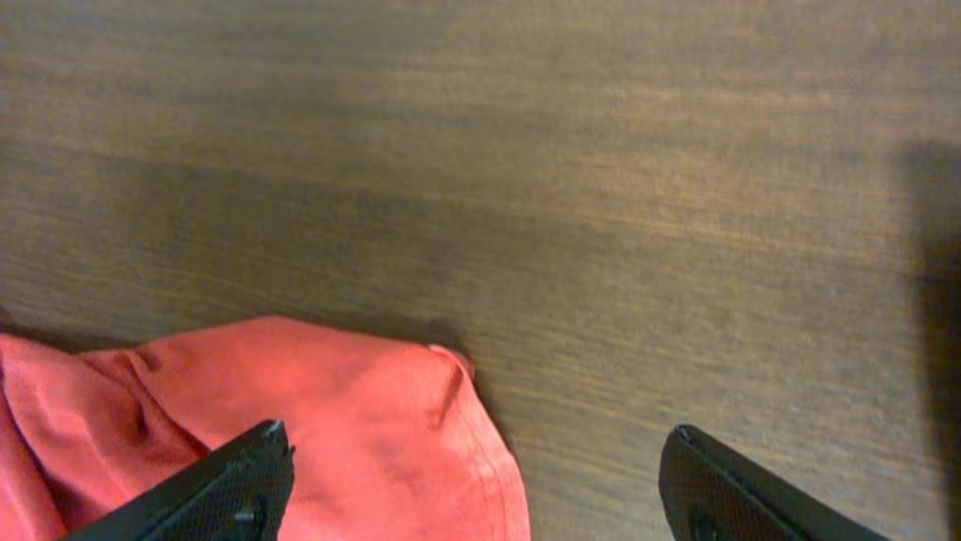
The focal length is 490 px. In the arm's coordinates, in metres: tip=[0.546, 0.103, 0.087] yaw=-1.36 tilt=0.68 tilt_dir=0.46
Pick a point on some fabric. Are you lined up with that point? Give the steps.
Fabric: at (117, 414)
Where the gripper would land if lowered straight down: (525, 416)
Gap right in the picture ≈ -0.170 m
Gap up in the picture ≈ -0.001 m
Picture right, in the arm's axes = (cos(yaw), sin(yaw)) = (cos(-1.36), sin(-1.36)) = (0.209, -0.978)
Picture up, in the arm's axes = (-sin(yaw), cos(yaw)) = (0.978, 0.209)
Move = gap right × picture right + gap up × picture up = -0.170 × (0.209, -0.978) + (-0.001) × (0.978, 0.209) = (-0.037, 0.166) m
New position = tip + move = (0.546, 0.103) + (-0.037, 0.166) = (0.509, 0.269) m
Distance to move = √((-0.037)² + 0.166²) = 0.170 m
Lined up (within 0.02 m)? 0.170 ≥ 0.02, so no
